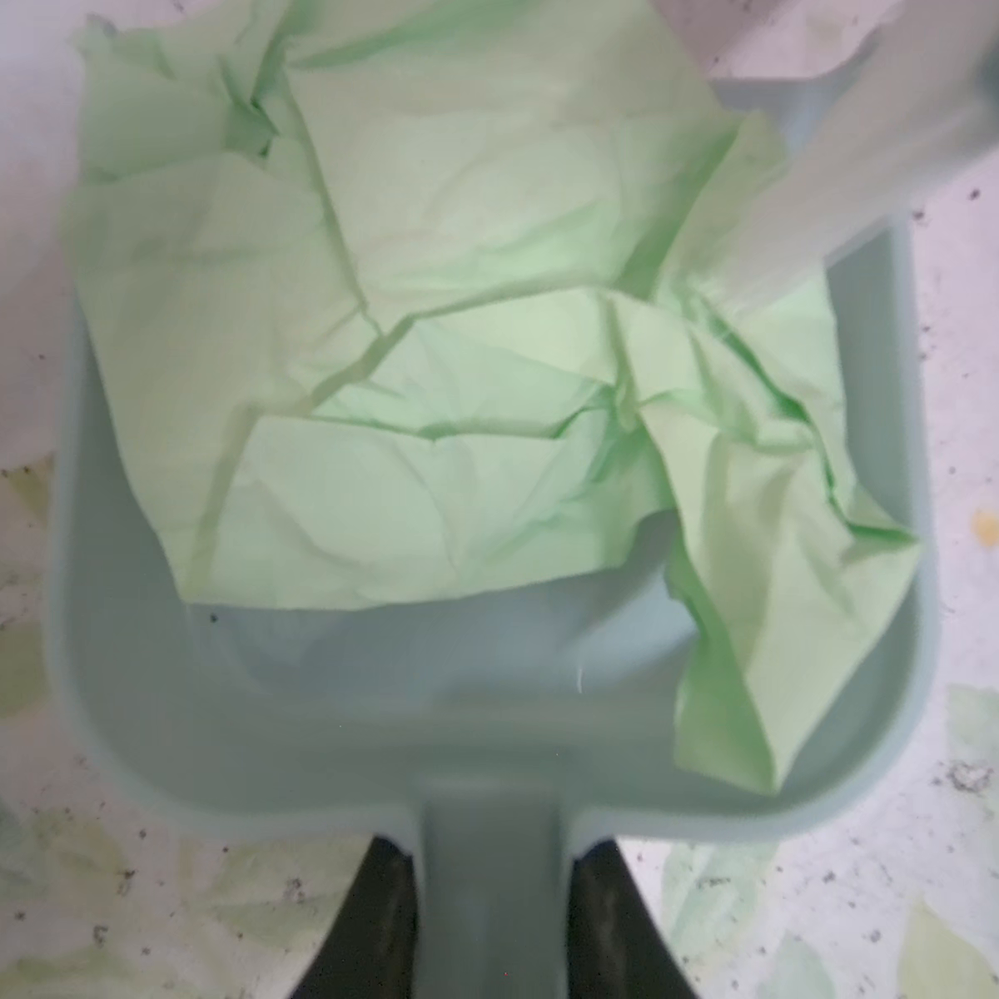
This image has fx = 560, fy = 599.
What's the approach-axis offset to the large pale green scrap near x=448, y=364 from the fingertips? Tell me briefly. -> About 1.5cm along the axis.
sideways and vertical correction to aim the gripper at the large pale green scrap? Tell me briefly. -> Roughly 0.5cm to the left and 6.6cm up.
